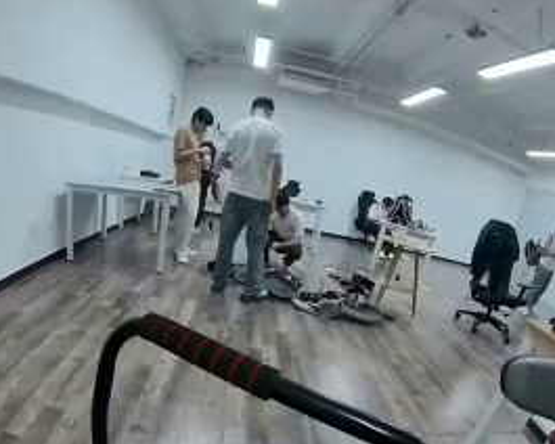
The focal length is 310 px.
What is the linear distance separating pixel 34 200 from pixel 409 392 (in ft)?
9.979

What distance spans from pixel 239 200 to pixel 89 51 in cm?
197.8

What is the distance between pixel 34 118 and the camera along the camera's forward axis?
1.991 meters

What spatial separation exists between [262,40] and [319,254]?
121.15 inches

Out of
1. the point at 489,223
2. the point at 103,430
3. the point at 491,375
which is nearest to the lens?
the point at 103,430

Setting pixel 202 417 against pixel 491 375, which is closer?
pixel 202 417

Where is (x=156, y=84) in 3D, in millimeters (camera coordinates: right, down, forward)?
(-1767, -2120, 4539)

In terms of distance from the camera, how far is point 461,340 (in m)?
2.585

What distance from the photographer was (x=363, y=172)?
20.694 feet

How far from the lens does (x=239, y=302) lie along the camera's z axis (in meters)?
2.461

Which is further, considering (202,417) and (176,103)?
(176,103)

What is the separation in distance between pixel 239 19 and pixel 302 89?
1.957 metres

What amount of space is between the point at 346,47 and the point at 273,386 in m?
5.739

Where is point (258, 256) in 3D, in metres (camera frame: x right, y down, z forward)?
(-0.155, 0.282, 2.600)

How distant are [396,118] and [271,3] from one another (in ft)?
12.927

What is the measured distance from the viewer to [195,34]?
495.7 cm

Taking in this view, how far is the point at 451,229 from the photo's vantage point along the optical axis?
20.835 feet

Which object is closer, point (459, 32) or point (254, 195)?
point (254, 195)

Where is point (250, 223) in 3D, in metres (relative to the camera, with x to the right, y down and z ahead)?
(-0.219, 0.004, 2.557)

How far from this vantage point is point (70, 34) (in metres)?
2.171

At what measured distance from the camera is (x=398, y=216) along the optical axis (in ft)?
14.056

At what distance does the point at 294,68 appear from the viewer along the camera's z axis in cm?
560.8

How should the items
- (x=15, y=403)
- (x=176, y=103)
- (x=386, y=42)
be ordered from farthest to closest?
(x=176, y=103) → (x=386, y=42) → (x=15, y=403)
